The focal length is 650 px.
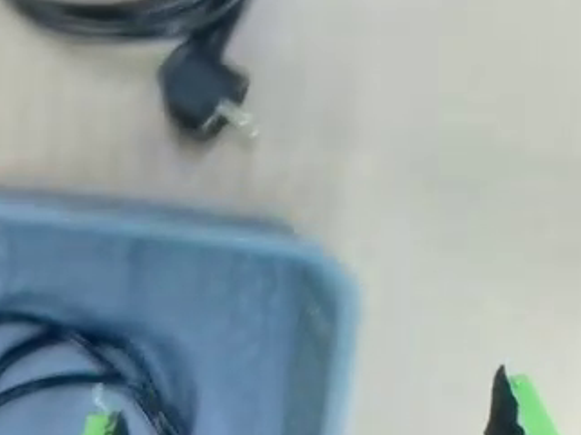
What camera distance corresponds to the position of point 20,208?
0.675 ft

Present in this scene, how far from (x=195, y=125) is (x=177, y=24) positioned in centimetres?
5.1

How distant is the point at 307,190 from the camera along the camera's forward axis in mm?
331

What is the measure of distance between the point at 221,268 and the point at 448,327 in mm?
126

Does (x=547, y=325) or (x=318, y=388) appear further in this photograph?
(x=547, y=325)

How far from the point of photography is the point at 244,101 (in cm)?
32.4

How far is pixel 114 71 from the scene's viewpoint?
0.320 m

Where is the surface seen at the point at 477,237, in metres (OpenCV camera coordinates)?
(0.098, 0.010, 0.336)

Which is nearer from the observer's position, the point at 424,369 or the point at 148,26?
the point at 148,26

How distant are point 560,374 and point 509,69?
0.175 m

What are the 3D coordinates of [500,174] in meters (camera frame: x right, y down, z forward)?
(0.110, -0.023, 0.332)

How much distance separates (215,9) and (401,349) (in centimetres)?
19.9

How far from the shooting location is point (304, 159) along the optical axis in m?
0.329

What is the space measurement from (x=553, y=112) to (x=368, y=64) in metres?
0.103

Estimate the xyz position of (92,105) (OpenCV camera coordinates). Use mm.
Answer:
(-101, -57, 322)

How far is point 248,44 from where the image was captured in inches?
12.58

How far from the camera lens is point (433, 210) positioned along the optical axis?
334 mm

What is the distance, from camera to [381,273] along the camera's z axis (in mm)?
338

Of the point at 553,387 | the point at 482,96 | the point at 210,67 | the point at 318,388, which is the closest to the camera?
the point at 318,388

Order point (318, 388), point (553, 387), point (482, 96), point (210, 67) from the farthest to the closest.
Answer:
1. point (553, 387)
2. point (482, 96)
3. point (210, 67)
4. point (318, 388)

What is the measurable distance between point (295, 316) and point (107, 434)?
0.706 feet

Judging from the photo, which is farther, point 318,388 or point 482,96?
point 482,96

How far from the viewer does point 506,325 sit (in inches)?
13.54
